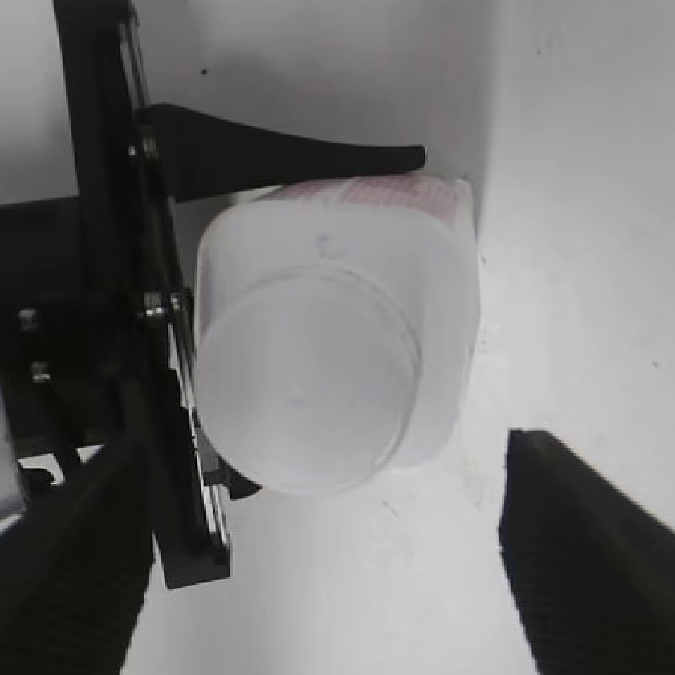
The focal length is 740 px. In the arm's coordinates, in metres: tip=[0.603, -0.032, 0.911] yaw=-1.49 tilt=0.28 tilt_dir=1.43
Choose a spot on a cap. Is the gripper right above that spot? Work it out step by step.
Cap: at (310, 376)
Where the gripper would land: (335, 472)
Gap right in the image ≈ -0.006 m
Gap up in the image ≈ 0.017 m
Image right, in the arm's axes = (cos(yaw), sin(yaw)) = (cos(-1.49), sin(-1.49)) = (0.081, -0.997)
Image up, in the arm's axes = (-sin(yaw), cos(yaw)) = (0.997, 0.081)
Move = gap right · image right + gap up · image up = -0.006 · (0.081, -0.997) + 0.017 · (0.997, 0.081) = (0.016, 0.007) m
New position = tip + move = (0.603, -0.032) + (0.016, 0.007) = (0.619, -0.025) m
Distance to move = √(0.016² + 0.007²) = 0.017 m
Lined up (within 0.02 m)? 0.017 < 0.02, so yes
